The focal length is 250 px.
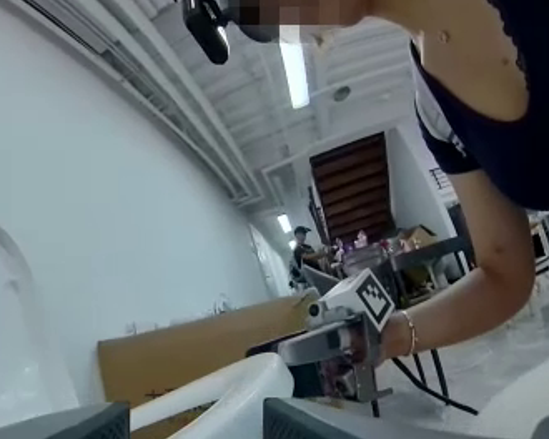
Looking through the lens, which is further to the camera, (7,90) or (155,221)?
(155,221)

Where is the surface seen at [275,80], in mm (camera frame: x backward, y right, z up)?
(-2640, 64, 1446)

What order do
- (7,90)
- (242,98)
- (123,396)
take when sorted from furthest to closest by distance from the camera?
(242,98)
(7,90)
(123,396)

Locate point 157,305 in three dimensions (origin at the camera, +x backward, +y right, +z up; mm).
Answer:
(-1181, -615, -447)

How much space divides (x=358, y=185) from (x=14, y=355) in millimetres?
4560

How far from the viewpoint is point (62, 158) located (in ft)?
2.961

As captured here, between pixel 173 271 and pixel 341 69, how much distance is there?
2.752 metres

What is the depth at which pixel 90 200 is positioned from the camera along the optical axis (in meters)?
0.993

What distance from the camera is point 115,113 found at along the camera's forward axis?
1.543 metres

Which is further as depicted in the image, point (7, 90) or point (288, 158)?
point (288, 158)

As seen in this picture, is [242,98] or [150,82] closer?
[150,82]

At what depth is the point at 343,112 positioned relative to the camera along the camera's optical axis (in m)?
3.501

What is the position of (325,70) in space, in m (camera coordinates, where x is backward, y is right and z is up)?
(-2.685, 0.586, 1.568)

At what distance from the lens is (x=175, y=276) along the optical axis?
1500 millimetres

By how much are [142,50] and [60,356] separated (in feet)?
6.494

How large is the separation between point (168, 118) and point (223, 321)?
213.9cm

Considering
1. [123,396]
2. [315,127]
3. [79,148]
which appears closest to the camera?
[123,396]

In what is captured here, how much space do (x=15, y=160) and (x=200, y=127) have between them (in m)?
1.887

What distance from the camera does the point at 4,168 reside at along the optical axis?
0.583 m

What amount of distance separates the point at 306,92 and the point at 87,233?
238.4 cm

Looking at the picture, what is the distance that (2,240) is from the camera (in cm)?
37.7

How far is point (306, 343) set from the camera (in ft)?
0.773

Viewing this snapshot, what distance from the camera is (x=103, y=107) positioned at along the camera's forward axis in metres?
1.430
